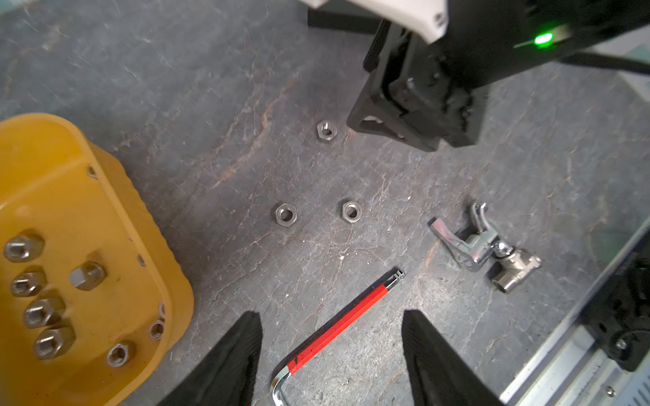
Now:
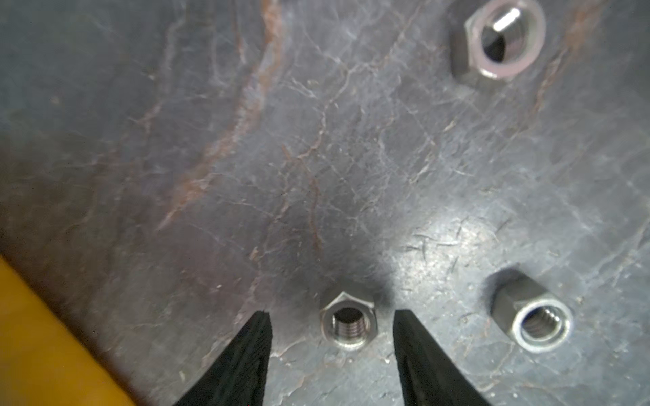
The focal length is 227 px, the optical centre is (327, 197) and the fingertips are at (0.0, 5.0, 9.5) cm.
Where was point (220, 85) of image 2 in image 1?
[246, 140]
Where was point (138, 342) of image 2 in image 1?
[189, 241]
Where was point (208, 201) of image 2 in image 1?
[235, 177]
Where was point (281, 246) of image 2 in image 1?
[262, 193]
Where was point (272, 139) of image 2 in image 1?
[261, 156]
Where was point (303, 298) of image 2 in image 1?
[269, 214]
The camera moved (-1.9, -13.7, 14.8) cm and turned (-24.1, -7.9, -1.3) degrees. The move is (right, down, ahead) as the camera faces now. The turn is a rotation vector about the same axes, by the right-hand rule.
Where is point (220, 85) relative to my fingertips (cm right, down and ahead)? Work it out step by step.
Same point in image 1: (246, 140)
Lens distortion: small, but non-square pixels can throw off triangulation
Estimated depth ≈ 9.0 cm
Right of the camera ≈ -4.2 cm
Down from the camera ≈ -4.2 cm
Offset = (right, down, depth) - fingertips = (-4.2, -4.2, 9.0) - (0.0, 5.0, 9.5) = (-4.2, -9.2, -0.5) cm
Between the fingers? no
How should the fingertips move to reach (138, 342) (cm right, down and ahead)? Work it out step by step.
Same point in image 1: (189, 241)
Lens distortion: small
Without the rotation = (189, 241) rotated by (24.1, 7.9, 1.3) degrees = (228, 142)
Disparity in y = 142 - 342 = -200 px
Pixels from centre = 142 - 197 = -55 px
Depth = (focal length * move down - pixels from centre * move ahead) / disparity = (227 * (-13.7) - (-55) * 14.8) / (-200) = (-3109.9 - (-814)) / (-200) = -2295.9 / (-200) = 11.5 cm
Right of the camera ≈ -9.6 cm
Down from the camera ≈ 6.9 cm
Offset = (right, down, depth) - fingertips = (-9.6, 6.9, 11.5) - (0.0, 5.0, 9.5) = (-9.6, 1.9, 2.0) cm
Between the fingers? no
